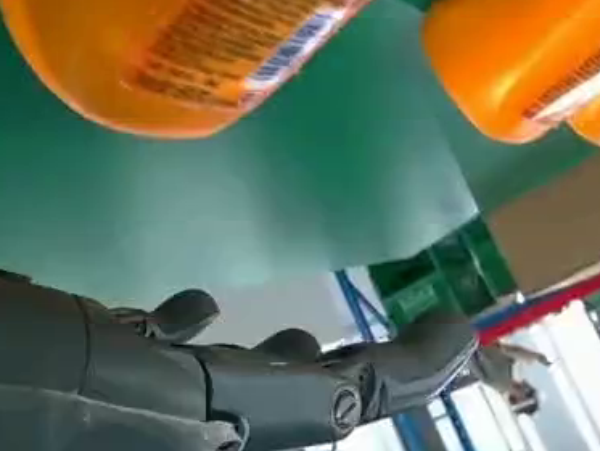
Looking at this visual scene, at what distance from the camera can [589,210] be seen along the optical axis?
78.2cm

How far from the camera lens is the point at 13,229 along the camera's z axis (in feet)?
1.229

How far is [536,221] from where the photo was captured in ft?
2.676

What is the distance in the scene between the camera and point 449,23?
0.993 feet
